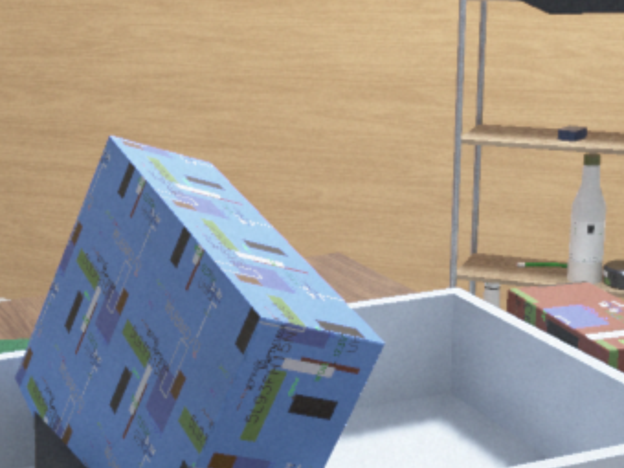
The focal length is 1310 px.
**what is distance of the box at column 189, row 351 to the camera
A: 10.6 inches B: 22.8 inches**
B

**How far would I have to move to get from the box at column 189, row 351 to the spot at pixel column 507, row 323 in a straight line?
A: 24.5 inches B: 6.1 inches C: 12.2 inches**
C

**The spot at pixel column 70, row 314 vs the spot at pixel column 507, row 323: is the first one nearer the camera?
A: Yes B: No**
A

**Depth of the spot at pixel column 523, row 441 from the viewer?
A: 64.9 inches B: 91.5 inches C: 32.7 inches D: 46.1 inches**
C

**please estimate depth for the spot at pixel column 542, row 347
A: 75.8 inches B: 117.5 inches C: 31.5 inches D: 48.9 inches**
C

